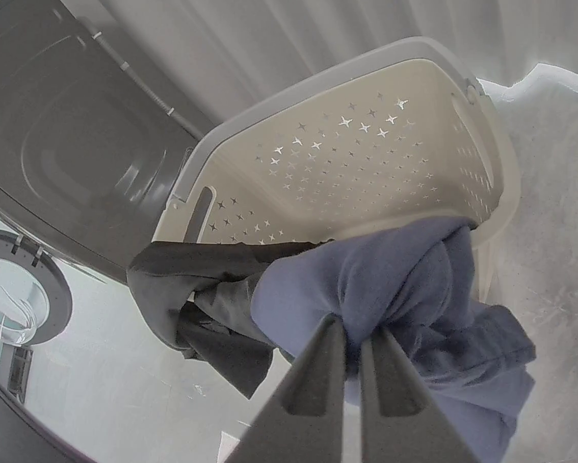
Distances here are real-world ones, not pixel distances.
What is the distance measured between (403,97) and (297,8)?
1.241 feet

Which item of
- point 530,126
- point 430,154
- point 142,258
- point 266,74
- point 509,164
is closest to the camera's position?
point 509,164

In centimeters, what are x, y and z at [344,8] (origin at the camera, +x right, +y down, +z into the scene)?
(9.7, -45.3, 41.3)

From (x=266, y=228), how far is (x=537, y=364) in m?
0.50

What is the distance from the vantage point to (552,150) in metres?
0.35

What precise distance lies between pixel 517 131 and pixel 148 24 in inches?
37.80

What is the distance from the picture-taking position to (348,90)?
0.29 metres

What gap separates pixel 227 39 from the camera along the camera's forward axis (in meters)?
0.53

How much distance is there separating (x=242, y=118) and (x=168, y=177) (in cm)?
31.9

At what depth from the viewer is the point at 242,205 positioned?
1.484 ft

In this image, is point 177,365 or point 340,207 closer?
point 340,207

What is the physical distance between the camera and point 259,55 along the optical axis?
0.57 meters

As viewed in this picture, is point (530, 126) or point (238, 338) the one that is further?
point (530, 126)

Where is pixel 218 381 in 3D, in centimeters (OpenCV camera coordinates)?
(-18.0, 37.0, 63.1)

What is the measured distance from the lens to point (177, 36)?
0.58m

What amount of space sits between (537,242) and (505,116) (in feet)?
1.08

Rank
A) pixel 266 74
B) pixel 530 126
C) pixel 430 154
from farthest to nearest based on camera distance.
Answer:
pixel 266 74, pixel 530 126, pixel 430 154

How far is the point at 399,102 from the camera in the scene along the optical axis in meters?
0.29

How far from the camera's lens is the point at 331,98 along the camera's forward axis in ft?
1.00

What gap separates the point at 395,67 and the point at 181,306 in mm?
339

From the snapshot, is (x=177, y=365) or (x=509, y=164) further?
(x=177, y=365)

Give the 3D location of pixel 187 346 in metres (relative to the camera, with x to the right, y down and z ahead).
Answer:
(-0.118, 0.134, 0.300)

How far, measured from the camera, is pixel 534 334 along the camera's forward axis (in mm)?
289
